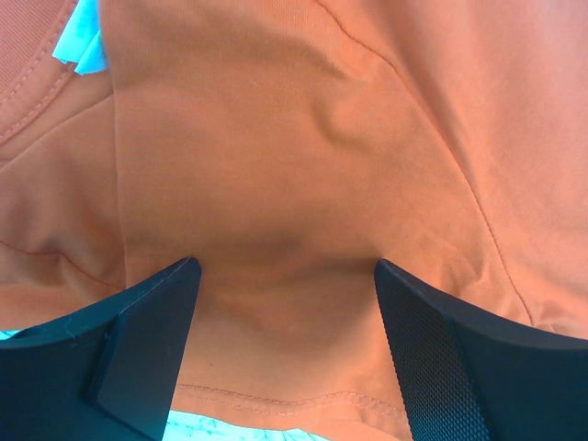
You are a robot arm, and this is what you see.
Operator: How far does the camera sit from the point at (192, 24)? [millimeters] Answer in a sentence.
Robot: The range from the camera to the point at (192, 24) is 107 mm.
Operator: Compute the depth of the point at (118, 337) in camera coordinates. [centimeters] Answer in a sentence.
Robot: Seen from the camera, the point at (118, 337) lies at a depth of 8.2 cm.
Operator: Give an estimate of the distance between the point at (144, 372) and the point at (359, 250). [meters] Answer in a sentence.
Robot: The actual distance between the point at (144, 372) and the point at (359, 250) is close to 0.088 m.
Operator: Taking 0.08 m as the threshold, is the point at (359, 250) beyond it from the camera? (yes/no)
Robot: Yes
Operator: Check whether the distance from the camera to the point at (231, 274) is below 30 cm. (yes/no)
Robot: Yes
